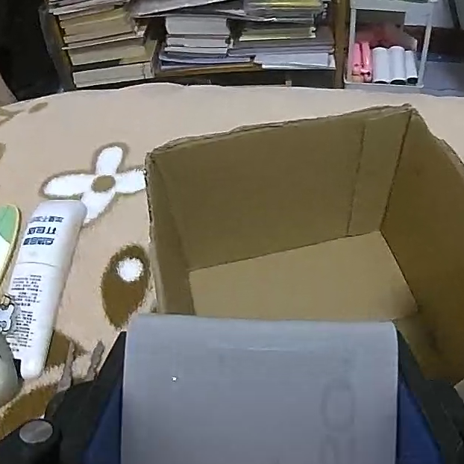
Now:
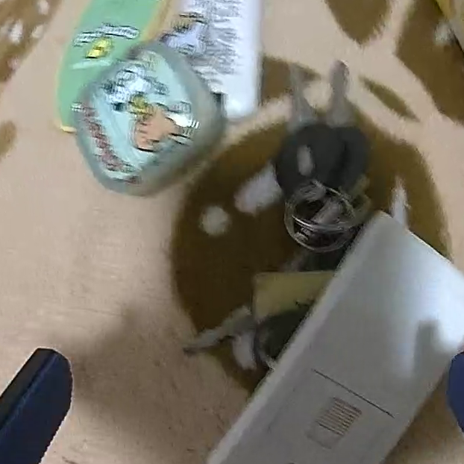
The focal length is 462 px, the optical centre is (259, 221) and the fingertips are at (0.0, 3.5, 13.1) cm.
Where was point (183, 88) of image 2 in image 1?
out of view
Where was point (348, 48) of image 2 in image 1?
[107, 331]
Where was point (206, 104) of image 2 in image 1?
[2, 372]
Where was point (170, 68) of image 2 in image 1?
out of view
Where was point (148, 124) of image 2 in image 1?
out of view
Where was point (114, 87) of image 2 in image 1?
out of view
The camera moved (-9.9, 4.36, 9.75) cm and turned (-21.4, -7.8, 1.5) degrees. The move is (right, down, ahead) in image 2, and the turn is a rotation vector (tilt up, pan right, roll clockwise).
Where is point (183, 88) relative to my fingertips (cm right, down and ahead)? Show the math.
In image 1: out of view, so can't triangulate
Estimated depth ≈ 16.9 cm
Right of the camera ≈ -2.9 cm
Down from the camera ≈ -5.1 cm
Offset = (right, down, depth) - fingertips = (-2.9, -5.1, 16.9) - (0.0, 3.5, 13.1) = (-2.9, -8.6, 3.8) cm
Would closing now pinch that exact spot? no
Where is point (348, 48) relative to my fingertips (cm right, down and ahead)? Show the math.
In image 1: (107, 331)
Lens distortion: too large to triangulate
Estimated depth ≈ 20.1 cm
Right of the camera ≈ 4.1 cm
Down from the camera ≈ -8.0 cm
Offset = (right, down, depth) - fingertips = (4.1, -8.0, 20.1) - (0.0, 3.5, 13.1) = (4.1, -11.5, 7.0) cm
Would closing now pinch that exact spot? no
